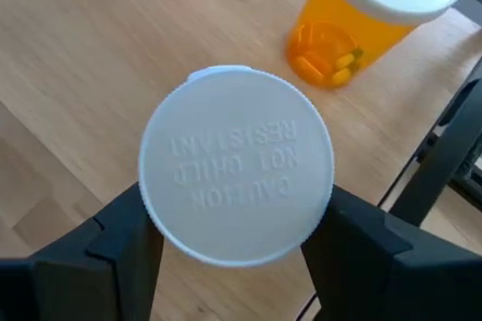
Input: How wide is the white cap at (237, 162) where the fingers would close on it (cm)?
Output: About 4 cm.
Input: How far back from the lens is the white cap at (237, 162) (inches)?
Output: About 3 in.
